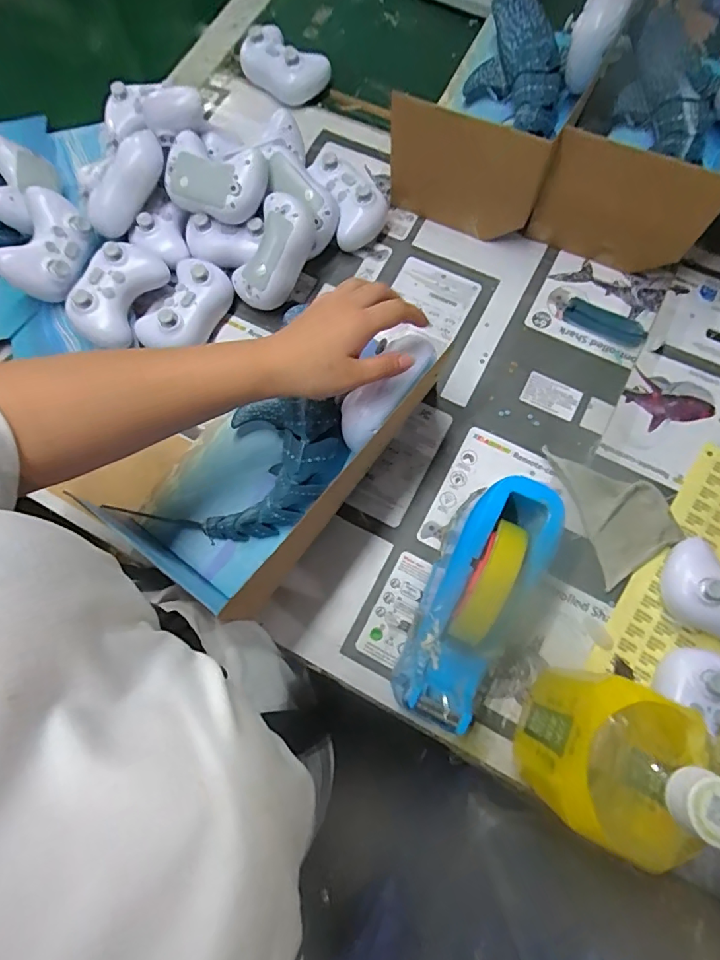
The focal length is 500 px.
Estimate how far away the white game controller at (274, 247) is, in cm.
52.1
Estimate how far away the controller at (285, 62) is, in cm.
62.2
